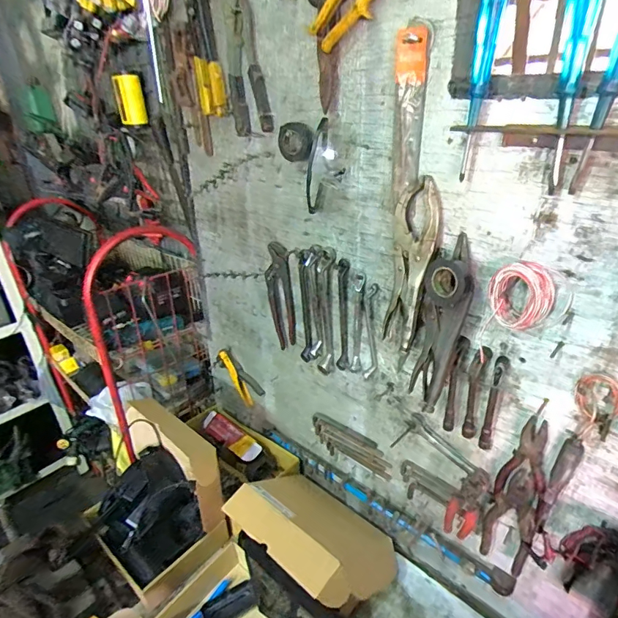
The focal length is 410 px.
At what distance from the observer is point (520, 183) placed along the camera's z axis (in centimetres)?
50.0

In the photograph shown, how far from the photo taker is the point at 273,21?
652 millimetres

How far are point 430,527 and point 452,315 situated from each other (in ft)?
1.604

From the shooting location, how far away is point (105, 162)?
1080mm

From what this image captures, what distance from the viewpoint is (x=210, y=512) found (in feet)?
2.889

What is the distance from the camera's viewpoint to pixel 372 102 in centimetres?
58.9

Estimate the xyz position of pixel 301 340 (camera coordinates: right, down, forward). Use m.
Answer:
(-0.017, 0.067, 0.898)

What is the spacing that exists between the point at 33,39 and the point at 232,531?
5.124ft

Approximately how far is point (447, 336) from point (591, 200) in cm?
22.7

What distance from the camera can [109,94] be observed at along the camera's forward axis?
3.329 feet

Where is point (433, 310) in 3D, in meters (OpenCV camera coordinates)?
(0.173, 0.003, 0.574)

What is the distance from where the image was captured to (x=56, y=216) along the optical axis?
1523mm

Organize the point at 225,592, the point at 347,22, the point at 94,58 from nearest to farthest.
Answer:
the point at 347,22 < the point at 225,592 < the point at 94,58

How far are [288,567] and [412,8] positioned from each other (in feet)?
2.914

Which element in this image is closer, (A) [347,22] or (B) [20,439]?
(A) [347,22]

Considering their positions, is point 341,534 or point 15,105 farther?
point 15,105

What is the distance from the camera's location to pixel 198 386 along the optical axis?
1.300 meters

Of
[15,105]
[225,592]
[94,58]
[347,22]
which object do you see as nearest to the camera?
[347,22]

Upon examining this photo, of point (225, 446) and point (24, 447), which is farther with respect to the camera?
point (24, 447)

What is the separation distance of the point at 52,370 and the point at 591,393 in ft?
5.761

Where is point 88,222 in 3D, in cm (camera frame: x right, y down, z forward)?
(-76.3, -30.1, 143.8)

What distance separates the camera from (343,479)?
937 mm

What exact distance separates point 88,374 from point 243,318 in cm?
81.3
